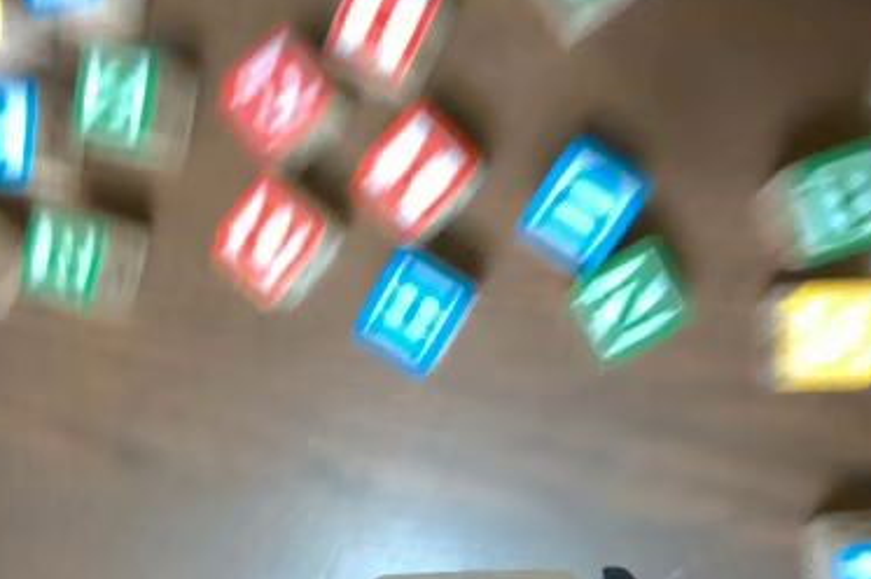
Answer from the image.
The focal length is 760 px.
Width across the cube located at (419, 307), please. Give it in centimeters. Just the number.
3.1
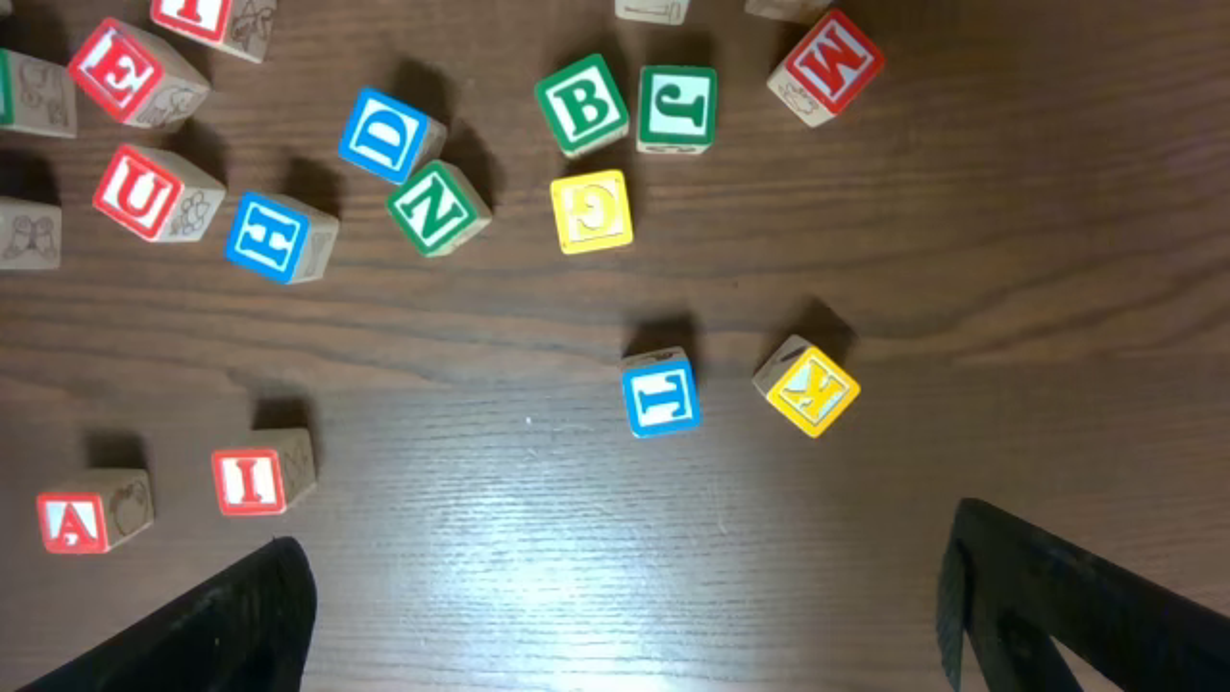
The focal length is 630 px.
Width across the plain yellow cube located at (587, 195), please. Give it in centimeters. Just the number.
3.1
